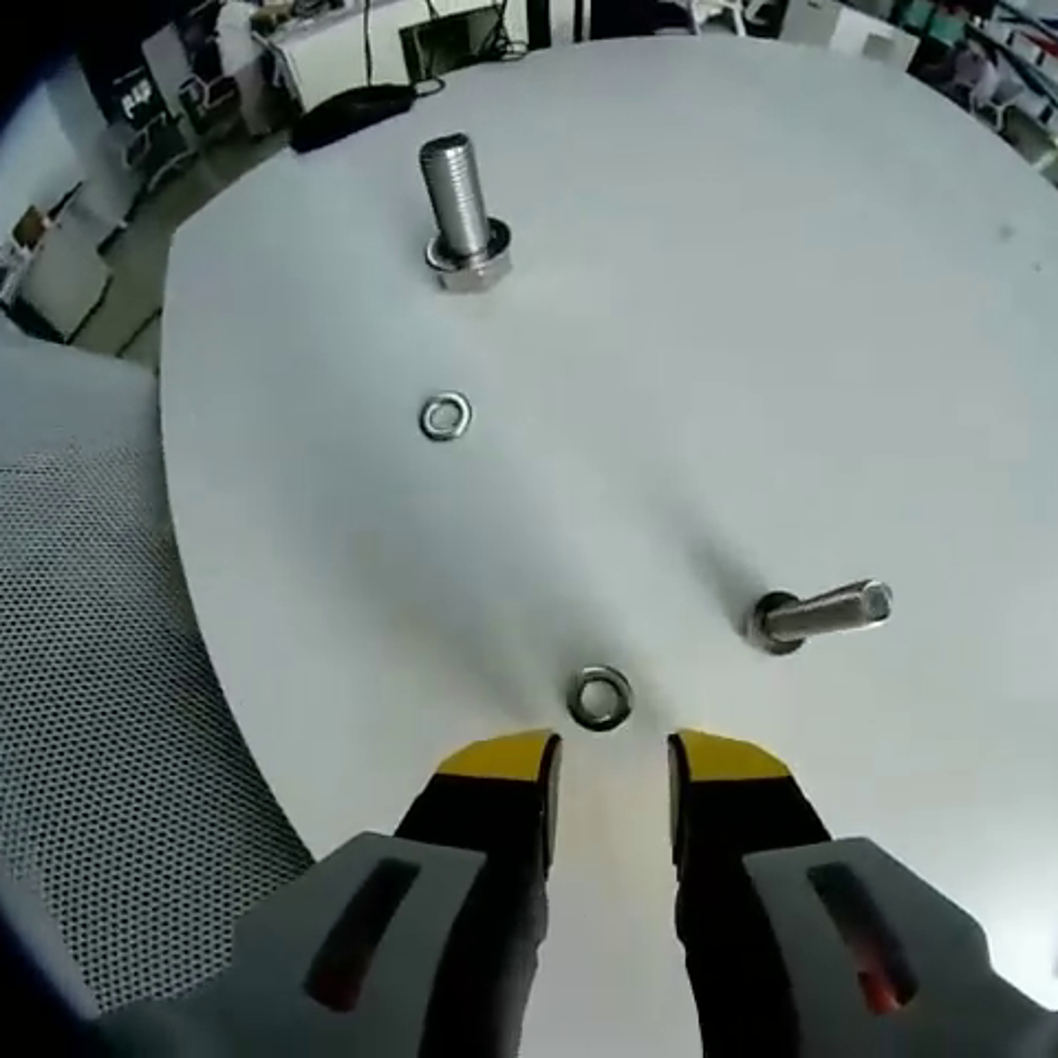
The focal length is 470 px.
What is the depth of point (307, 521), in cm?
14.3
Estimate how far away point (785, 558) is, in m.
0.14
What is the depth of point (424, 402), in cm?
15.5
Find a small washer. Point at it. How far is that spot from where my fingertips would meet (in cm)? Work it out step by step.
Where the fingertips would meet: at (631, 720), depth: about 12.8 cm
Small washer: at (605, 677), depth: about 13.0 cm
Forward = object depth - fingertip depth = 13.0 - 12.8 = 0.2 cm
Right of the fingertips: about -0.8 cm
Down from the fingertips: about -1.3 cm
Total distance = sqrt(forward^2 + right^2 + down^2) = sqrt(0.2^2 + (-0.8)^2 + (-1.3)^2) = 1.5 cm
